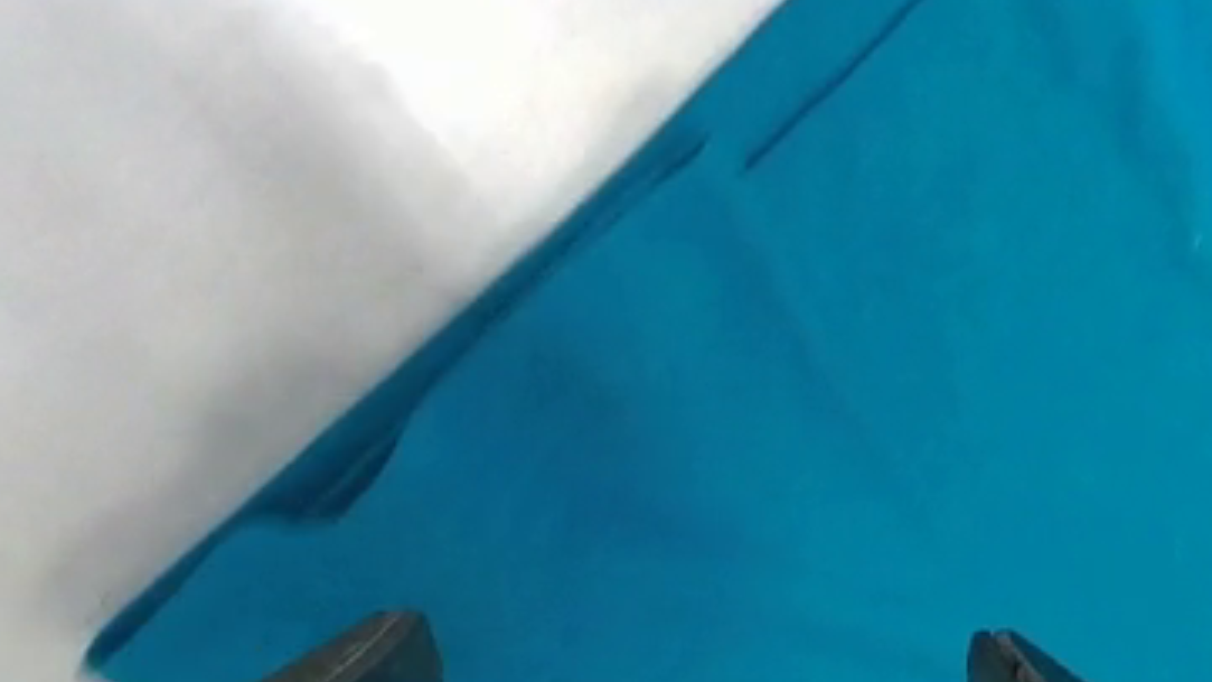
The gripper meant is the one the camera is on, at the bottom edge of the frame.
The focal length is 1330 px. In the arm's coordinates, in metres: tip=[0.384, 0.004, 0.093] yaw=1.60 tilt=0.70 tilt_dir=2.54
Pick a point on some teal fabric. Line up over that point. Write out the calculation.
Teal fabric: pixel (1183, 273)
Going straight down, the gripper lands at: (500, 467)
Error right in the image ≈ 0.141 m
Error up in the image ≈ 0.023 m
Image right, in the arm's axes = (cos(yaw), sin(yaw)) = (cos(1.60), sin(1.60)) = (-0.029, 1.000)
Image up, in the arm's axes = (-sin(yaw), cos(yaw)) = (-1.000, -0.029)
Move = error right × image right + error up × image up = 0.141 × (-0.029, 1.000) + 0.023 × (-1.000, -0.029) = (-0.027, 0.140) m
Goal = tip + move = (0.384, 0.004) + (-0.027, 0.140) = (0.357, 0.144) m
Distance to move = √((-0.027)² + 0.140²) = 0.143 m
Lined up before the move (within 0.02 m)? 0.143 ≥ 0.02, so no
